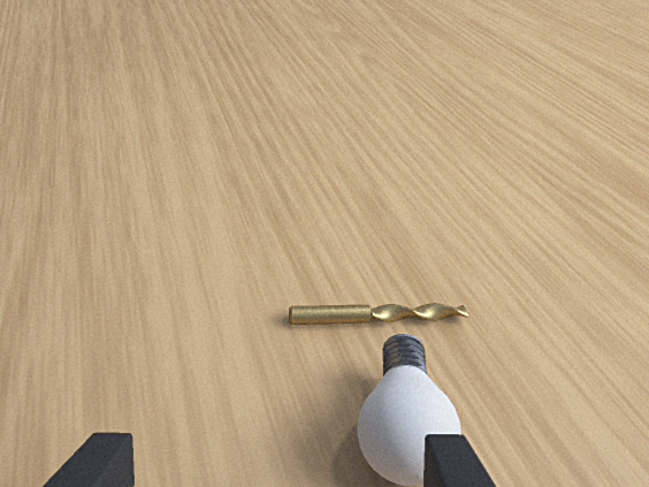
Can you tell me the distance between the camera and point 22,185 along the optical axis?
263mm

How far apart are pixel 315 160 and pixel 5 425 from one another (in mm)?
192

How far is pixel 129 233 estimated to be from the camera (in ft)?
0.802

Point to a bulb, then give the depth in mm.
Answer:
(403, 413), 153 mm

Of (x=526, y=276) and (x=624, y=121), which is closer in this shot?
(x=526, y=276)

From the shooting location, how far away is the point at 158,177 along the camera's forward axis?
0.280 meters

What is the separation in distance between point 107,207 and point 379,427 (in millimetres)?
165

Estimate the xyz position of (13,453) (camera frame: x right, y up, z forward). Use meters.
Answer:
(-0.088, -0.059, 0.163)

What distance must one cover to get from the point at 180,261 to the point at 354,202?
92mm

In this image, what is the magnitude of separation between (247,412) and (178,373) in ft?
0.091

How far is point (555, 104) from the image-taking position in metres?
0.405

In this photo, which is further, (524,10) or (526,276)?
(524,10)

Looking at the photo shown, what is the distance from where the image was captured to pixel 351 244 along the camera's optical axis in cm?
25.3

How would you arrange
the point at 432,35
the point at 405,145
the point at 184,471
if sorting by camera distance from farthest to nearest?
the point at 432,35 → the point at 405,145 → the point at 184,471

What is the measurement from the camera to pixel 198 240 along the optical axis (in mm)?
245

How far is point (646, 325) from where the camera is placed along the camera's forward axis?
0.759 ft

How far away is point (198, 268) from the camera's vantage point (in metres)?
0.231

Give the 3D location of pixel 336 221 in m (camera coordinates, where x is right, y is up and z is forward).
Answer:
(0.006, 0.010, 0.266)
